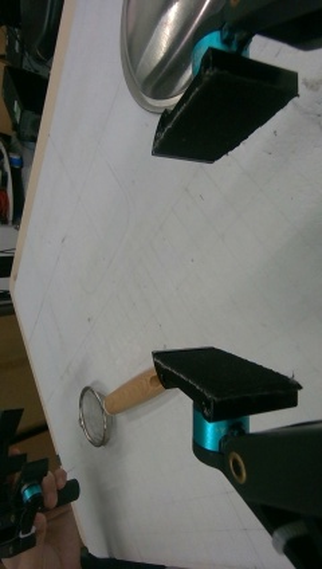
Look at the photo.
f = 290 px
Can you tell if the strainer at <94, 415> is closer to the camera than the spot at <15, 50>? Yes
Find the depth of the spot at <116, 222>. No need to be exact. Approximately 29 centimetres
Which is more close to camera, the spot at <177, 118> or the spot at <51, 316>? The spot at <177, 118>
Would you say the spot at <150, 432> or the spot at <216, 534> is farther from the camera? The spot at <150, 432>
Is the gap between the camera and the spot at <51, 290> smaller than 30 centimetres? No
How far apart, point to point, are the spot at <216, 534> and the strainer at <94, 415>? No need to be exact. Approximately 20 centimetres
